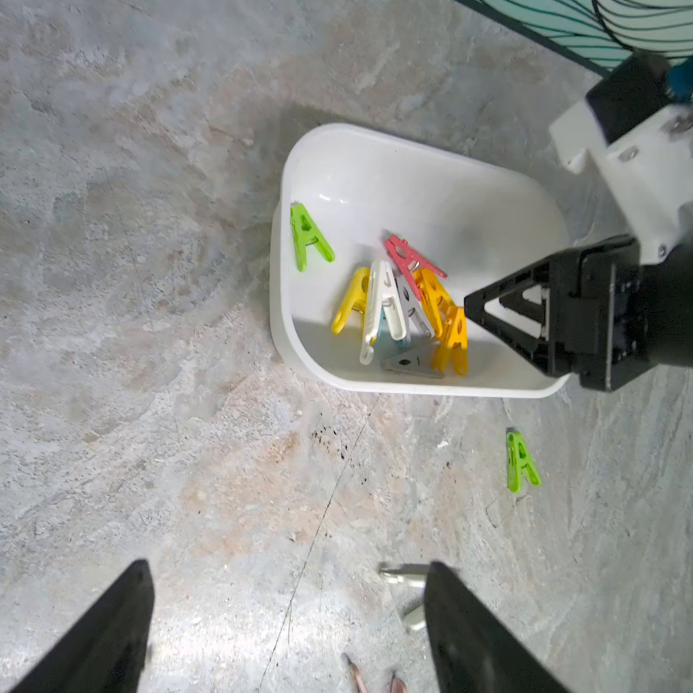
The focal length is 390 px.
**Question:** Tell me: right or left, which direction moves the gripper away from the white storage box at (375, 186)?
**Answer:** Left.

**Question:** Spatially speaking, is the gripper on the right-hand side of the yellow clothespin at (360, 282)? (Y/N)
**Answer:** N.

